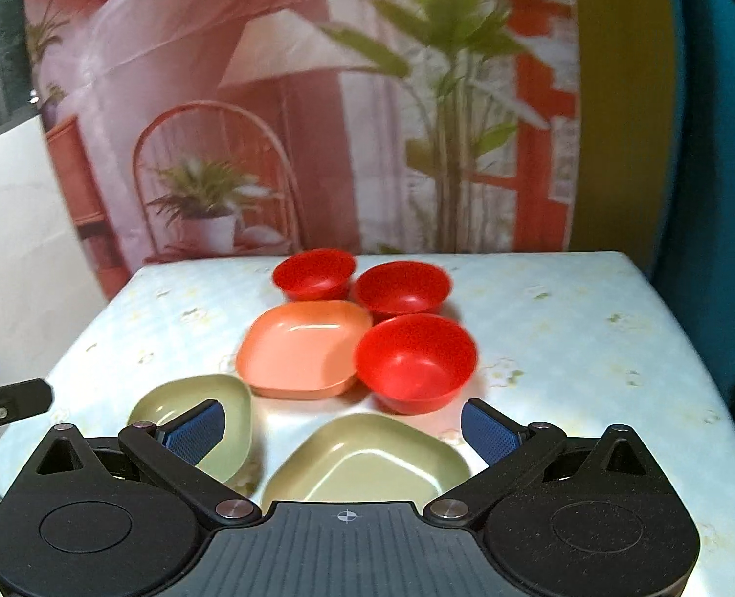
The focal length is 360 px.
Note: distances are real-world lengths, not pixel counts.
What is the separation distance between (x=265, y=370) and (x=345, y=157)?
393mm

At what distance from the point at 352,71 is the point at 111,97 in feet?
1.791

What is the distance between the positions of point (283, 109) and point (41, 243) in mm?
920

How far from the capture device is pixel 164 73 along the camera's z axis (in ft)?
1.747

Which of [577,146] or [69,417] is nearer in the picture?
[69,417]

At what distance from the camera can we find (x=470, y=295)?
1.602ft

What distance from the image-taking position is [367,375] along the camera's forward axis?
33.8cm

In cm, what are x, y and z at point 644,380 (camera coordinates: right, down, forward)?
(31.4, 8.7, 31.6)

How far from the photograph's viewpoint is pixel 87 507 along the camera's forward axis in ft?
0.137

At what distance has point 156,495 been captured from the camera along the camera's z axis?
51 mm

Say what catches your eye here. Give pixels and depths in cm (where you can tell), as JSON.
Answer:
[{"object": "table", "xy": [579, 326], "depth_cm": 40.5}, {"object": "green square plate", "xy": [183, 406]}, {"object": "orange square plate", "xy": [301, 348], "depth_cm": 42.4}]

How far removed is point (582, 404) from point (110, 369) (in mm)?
599

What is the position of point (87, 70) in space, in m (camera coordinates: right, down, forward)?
(-0.625, -0.540, 0.522)

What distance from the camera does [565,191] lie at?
0.543m

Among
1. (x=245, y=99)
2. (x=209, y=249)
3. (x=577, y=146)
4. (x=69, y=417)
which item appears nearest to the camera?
(x=69, y=417)

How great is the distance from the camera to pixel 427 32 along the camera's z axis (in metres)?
0.446

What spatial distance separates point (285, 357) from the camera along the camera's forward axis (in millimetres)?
415

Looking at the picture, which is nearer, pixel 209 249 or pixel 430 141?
pixel 430 141
